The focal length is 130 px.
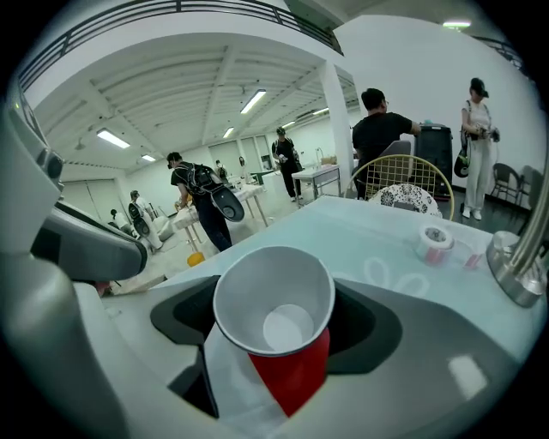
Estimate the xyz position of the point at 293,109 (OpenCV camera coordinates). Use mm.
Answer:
(792, -4115, 4108)

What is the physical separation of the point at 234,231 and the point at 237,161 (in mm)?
4468

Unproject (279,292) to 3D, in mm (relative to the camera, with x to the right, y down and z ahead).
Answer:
(6, 69, 109)

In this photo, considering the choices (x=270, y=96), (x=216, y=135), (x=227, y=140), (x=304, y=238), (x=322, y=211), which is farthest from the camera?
(x=227, y=140)

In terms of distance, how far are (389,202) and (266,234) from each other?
2.279 feet

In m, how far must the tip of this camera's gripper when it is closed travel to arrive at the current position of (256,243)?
0.18

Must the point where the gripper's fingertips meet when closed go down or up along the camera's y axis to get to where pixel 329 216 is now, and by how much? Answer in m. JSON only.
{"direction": "up", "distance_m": 0.054}

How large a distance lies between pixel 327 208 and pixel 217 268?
0.31 metres

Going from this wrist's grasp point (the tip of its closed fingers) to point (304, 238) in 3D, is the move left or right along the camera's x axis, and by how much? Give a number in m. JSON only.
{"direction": "right", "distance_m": 0.072}

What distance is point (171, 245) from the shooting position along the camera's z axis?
270.7 centimetres

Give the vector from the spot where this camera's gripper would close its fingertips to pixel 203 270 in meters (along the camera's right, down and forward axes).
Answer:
(-0.137, 0.059, 0.135)

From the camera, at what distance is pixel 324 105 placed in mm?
3686

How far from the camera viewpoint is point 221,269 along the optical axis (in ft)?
0.76

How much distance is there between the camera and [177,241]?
2821 millimetres

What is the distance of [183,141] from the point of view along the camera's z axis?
4115 mm

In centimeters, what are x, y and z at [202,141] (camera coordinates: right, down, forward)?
(-307.5, -325.4, 477.4)

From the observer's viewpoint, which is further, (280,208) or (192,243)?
(280,208)

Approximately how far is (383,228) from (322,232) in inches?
4.94

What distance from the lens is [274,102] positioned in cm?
311.5

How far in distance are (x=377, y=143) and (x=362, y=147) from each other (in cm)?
13.8

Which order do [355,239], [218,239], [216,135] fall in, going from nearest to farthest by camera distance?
[355,239]
[218,239]
[216,135]

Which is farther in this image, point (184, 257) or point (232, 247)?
point (184, 257)

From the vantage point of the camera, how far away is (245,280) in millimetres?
101

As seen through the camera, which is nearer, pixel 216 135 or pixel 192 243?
pixel 192 243

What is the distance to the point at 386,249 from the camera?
0.561 ft

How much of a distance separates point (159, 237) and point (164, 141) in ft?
10.39

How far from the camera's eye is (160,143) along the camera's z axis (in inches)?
127.83
